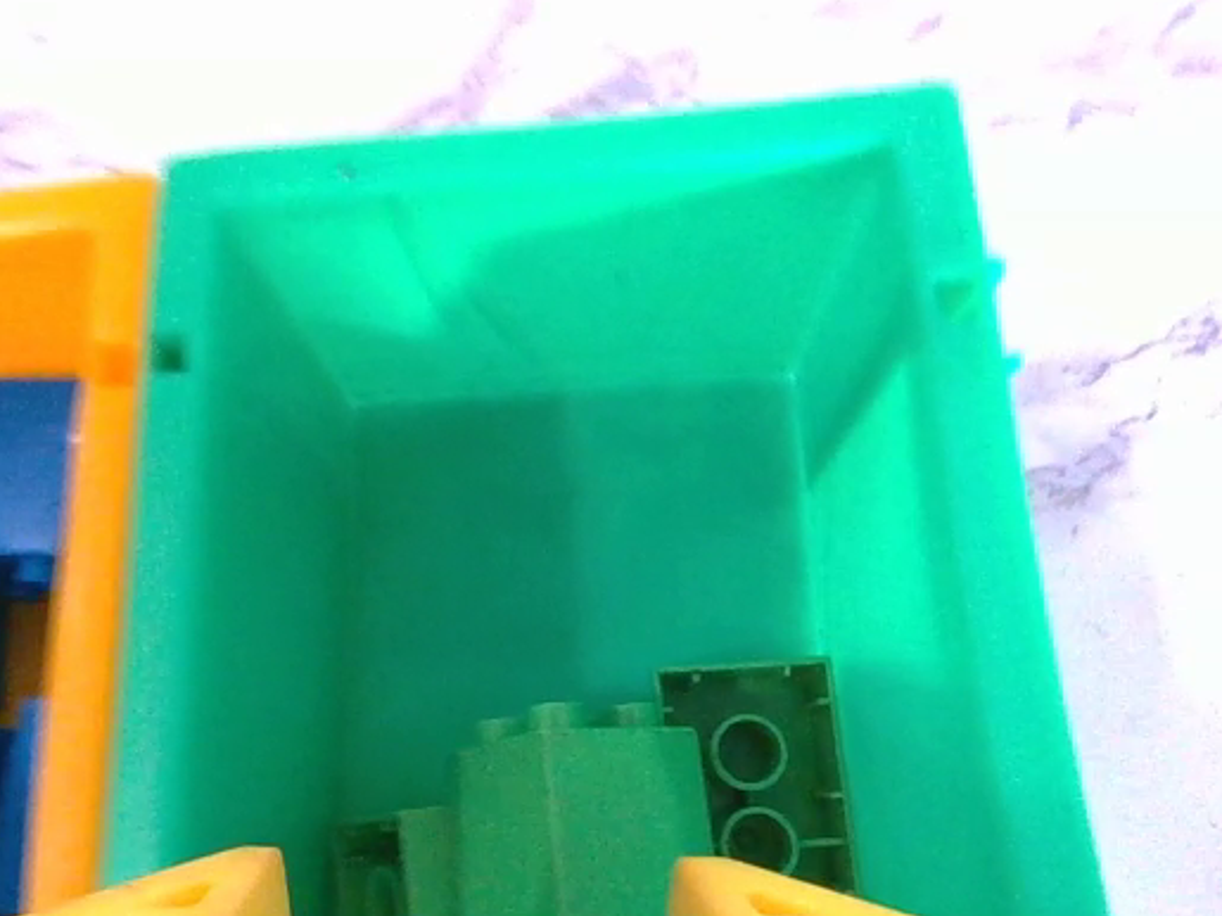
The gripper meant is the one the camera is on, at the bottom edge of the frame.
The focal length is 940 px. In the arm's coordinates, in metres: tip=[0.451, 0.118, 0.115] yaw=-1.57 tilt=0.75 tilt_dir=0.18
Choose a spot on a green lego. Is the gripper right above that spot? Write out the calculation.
Green lego: at (582, 812)
Spot straight below the gripper: (534, 879)
Gap right in the picture ≈ 0.008 m
Gap up in the picture ≈ 0.010 m
Picture right, in the arm's axes = (cos(yaw), sin(yaw)) = (cos(-1.57), sin(-1.57)) = (0.001, -1.000)
Picture up, in the arm's axes = (-sin(yaw), cos(yaw)) = (1.000, 0.001)
Move = gap right * picture right + gap up * picture up = 0.008 * (0.001, -1.000) + 0.010 * (1.000, 0.001) = (0.010, -0.008) m
New position = tip + move = (0.451, 0.118) + (0.010, -0.008) = (0.461, 0.110) m
Distance to move = sqrt(0.010^2 + (-0.008)^2) = 0.013 m
Lined up (within 0.02 m)? 0.013 < 0.02, so yes
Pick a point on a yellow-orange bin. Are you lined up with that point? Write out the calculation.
Yellow-orange bin: at (17, 283)
Spot straight below the gripper: (534, 879)
Gap right in the picture ≈ -0.088 m
Gap up in the picture ≈ 0.099 m
Picture right, in the arm's axes = (cos(yaw), sin(yaw)) = (cos(-1.57), sin(-1.57)) = (0.001, -1.000)
Picture up, in the arm's axes = (-sin(yaw), cos(yaw)) = (1.000, 0.001)
Move = gap right * picture right + gap up * picture up = -0.088 * (0.001, -1.000) + 0.099 * (1.000, 0.001) = (0.099, 0.088) m
New position = tip + move = (0.451, 0.118) + (0.099, 0.088) = (0.550, 0.206) m
Distance to move = sqrt(0.099^2 + 0.088^2) = 0.132 m
Lined up (within 0.02 m)? 0.132 >= 0.02, so no
